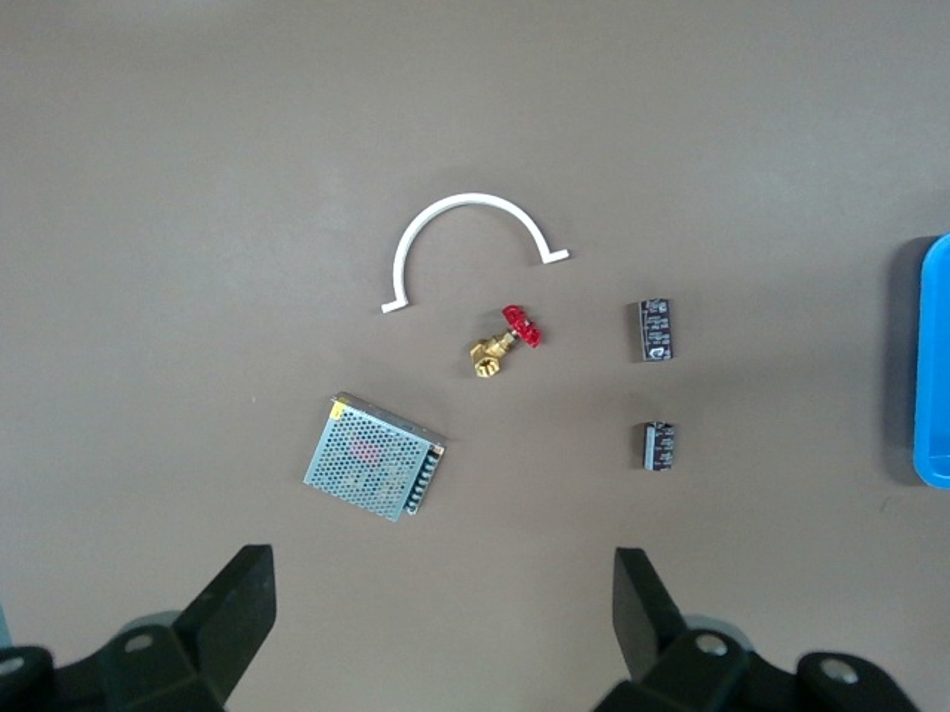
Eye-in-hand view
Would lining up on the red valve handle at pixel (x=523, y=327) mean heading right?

yes

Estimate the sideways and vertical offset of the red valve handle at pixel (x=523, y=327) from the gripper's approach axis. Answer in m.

right by 0.053 m, then up by 0.061 m

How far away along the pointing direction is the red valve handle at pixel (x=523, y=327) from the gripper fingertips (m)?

0.416 m

